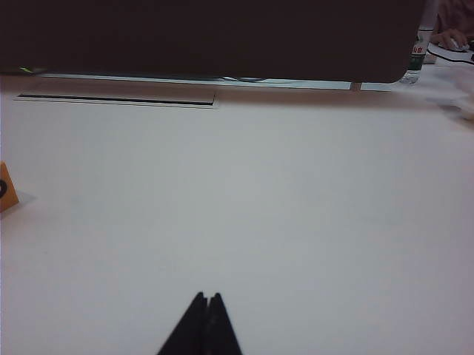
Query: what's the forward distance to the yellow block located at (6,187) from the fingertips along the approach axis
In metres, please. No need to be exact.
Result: Something like 0.22 m.
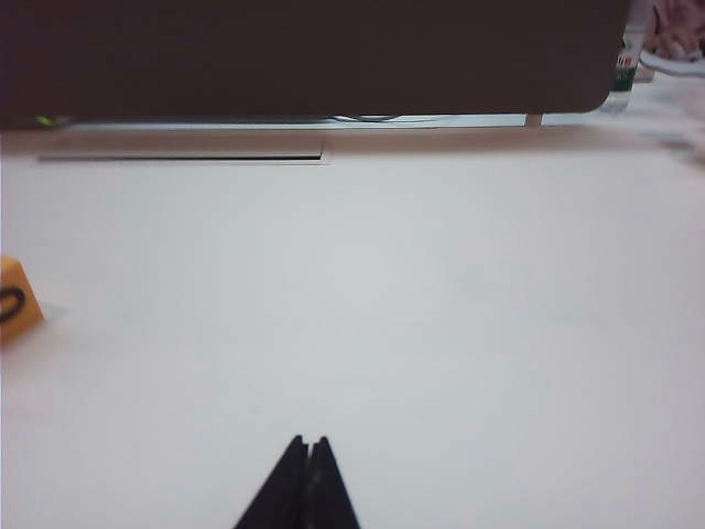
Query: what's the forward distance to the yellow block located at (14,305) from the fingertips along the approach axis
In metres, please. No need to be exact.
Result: Something like 0.22 m.
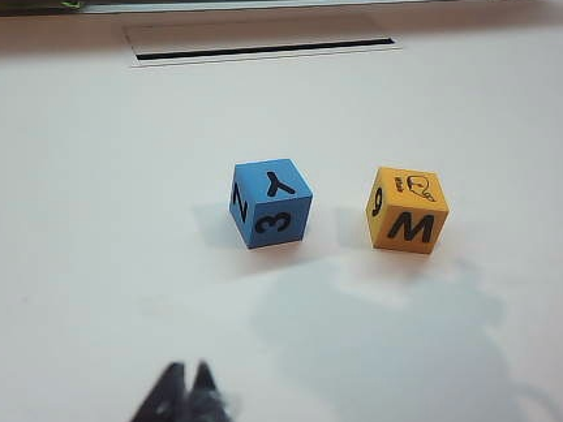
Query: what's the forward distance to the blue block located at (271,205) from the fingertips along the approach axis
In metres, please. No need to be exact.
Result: Something like 0.32 m.
